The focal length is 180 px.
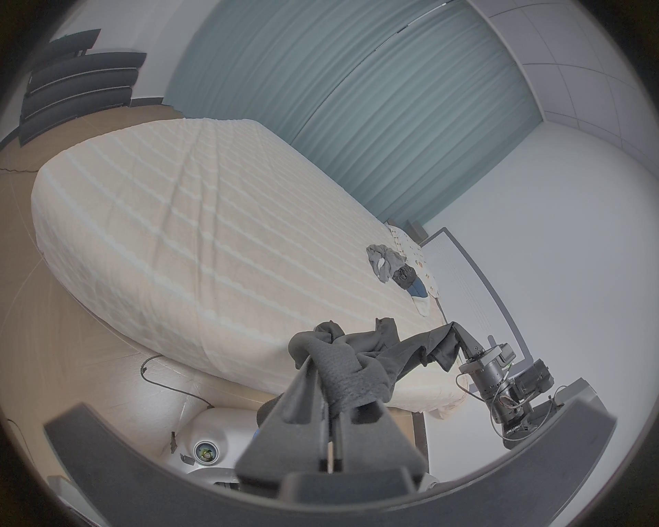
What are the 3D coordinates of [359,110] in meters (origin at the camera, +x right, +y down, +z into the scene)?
(0.278, -1.360, 1.276)

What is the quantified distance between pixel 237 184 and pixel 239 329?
1.498 feet

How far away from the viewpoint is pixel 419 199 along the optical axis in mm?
1805

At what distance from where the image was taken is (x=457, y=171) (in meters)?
1.534

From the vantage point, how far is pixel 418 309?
94.3 centimetres

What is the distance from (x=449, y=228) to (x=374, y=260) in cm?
134.8

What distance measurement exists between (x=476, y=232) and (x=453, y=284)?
56.5 cm

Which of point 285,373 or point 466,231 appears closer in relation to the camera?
point 285,373

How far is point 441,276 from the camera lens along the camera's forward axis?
1409mm

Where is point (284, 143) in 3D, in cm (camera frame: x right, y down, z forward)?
(-34.2, -93.2, 120.5)

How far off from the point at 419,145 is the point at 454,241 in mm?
990

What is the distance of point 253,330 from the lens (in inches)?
11.86

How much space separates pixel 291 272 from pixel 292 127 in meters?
1.611

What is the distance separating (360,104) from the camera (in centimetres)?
123.6

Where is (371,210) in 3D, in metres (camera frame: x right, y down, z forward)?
(0.484, -0.592, 1.922)

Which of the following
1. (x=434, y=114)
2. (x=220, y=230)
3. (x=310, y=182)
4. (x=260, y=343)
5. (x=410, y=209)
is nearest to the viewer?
(x=260, y=343)

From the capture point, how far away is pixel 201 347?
25.5 centimetres

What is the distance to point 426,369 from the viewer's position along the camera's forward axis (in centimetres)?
62.2

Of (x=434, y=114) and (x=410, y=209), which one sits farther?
(x=410, y=209)

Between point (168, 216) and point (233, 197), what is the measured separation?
8.21 inches

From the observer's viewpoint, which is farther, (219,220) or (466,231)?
(466,231)

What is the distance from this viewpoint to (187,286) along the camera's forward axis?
0.852 feet

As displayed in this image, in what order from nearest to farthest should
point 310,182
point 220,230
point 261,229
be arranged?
point 220,230
point 261,229
point 310,182
